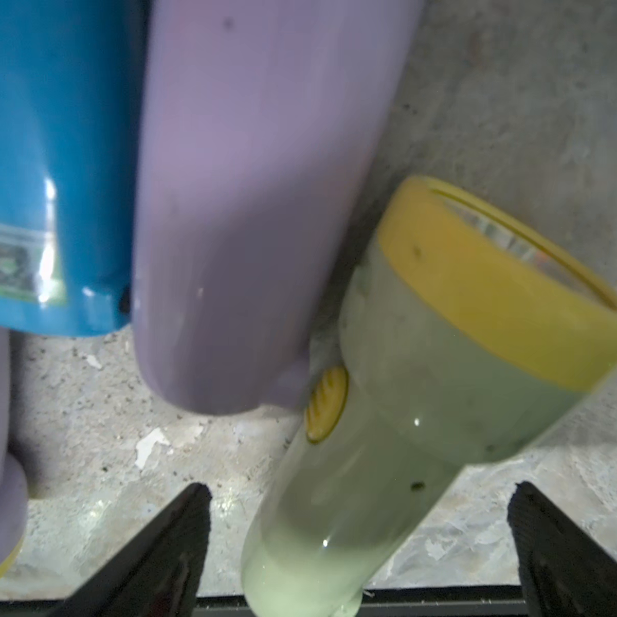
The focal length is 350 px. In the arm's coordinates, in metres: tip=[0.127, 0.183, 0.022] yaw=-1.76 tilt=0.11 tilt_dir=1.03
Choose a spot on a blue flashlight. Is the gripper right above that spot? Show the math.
Blue flashlight: pixel (5, 175)
Spot straight below the gripper: (353, 502)
Offset right in the image ≈ -0.060 m
Offset up in the image ≈ 0.079 m
Image right, in the arm's axes = (cos(yaw), sin(yaw)) = (cos(-1.76), sin(-1.76)) = (-0.188, -0.982)
Image up, in the arm's axes = (-sin(yaw), cos(yaw)) = (0.982, -0.188)
Move = offset right * image right + offset up * image up = -0.060 * (-0.188, -0.982) + 0.079 * (0.982, -0.188) = (0.089, 0.044) m
Goal = tip + move = (0.127, 0.183) + (0.089, 0.044) = (0.216, 0.227) m
Distance to move = sqrt(0.089^2 + 0.044^2) = 0.099 m
Lined up (within 0.02 m)? 0.099 >= 0.02, so no
